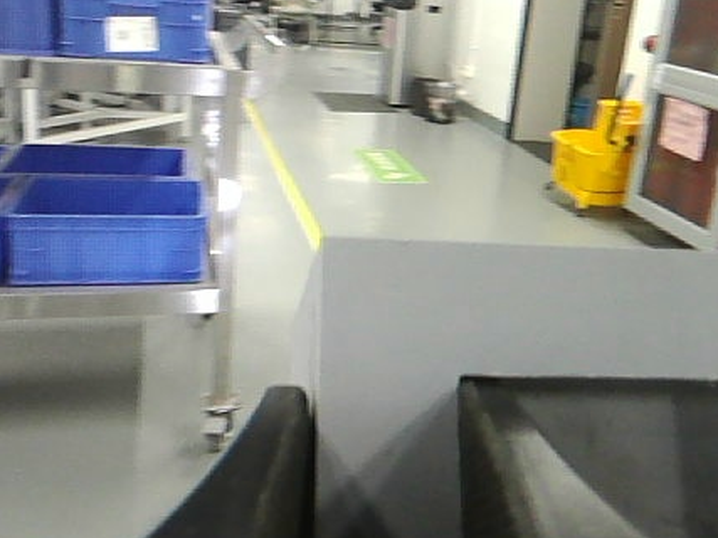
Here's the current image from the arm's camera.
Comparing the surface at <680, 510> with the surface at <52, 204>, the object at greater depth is the surface at <52, 204>.
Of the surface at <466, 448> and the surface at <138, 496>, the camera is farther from the surface at <138, 496>.
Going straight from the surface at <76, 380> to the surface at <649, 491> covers 8 feet.
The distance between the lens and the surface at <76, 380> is 7 feet.
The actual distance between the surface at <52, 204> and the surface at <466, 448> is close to 7 feet.
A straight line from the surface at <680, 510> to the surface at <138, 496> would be 6 feet long.
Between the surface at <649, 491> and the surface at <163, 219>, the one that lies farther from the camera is the surface at <163, 219>.
